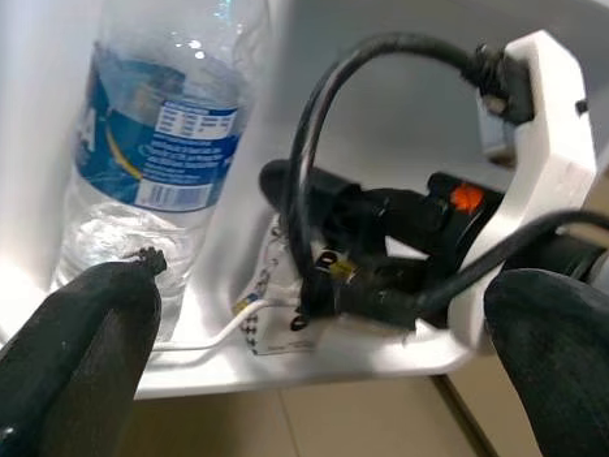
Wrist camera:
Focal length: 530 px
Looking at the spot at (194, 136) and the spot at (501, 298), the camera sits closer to the spot at (501, 298).
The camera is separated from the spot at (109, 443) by 75 mm.
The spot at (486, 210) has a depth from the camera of 204 mm.
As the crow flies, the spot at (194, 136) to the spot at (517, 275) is 133 mm.
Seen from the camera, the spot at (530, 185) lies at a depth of 186 mm.
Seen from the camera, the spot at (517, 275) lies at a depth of 96 mm.
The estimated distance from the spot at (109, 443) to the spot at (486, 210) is 165 mm.
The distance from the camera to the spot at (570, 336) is 79 mm.
